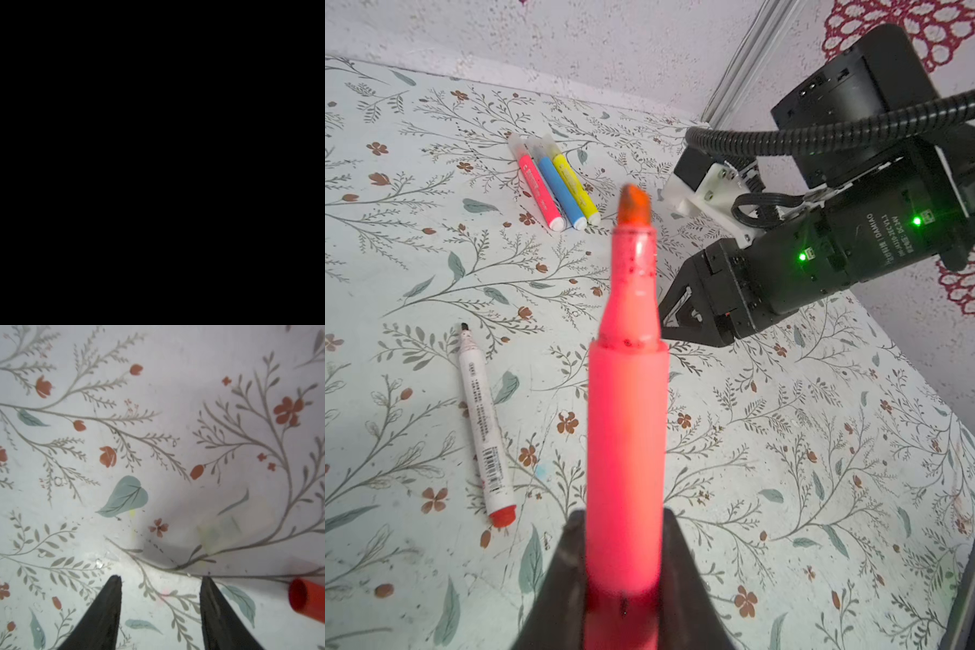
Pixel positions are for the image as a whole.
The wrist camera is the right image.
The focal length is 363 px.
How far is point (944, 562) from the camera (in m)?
0.353
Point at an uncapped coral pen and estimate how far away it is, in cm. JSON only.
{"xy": [627, 423], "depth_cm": 6.3}
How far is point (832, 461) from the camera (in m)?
0.363
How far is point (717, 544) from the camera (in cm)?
26.6
